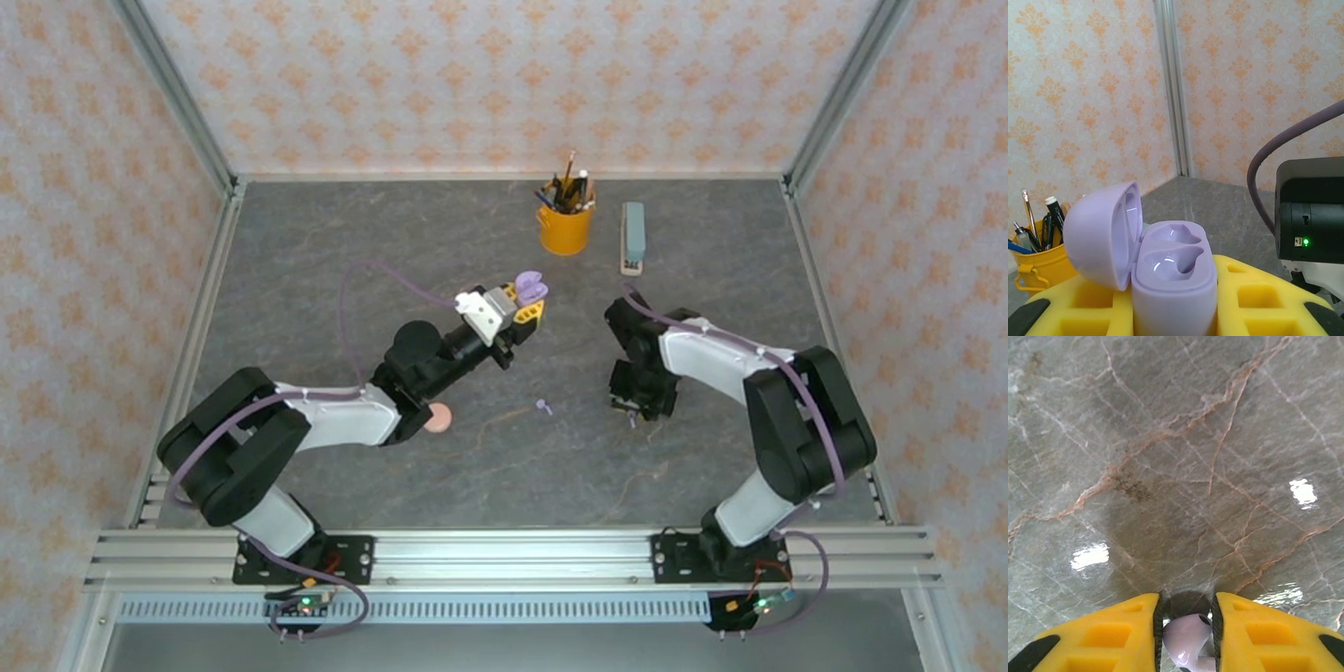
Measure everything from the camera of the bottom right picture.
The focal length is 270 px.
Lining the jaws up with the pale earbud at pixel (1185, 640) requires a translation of 0.0 in left and 0.3 in down.
